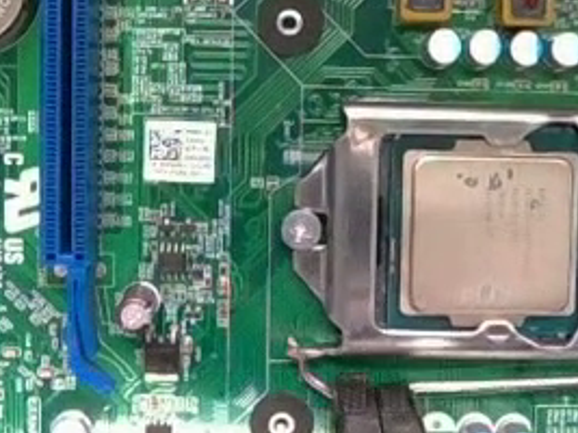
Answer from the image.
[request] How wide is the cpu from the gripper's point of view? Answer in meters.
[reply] For the cpu, the width is 0.032 m.
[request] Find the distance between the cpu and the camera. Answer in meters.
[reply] The z-distance from the camera to the cpu is 0.156 m.
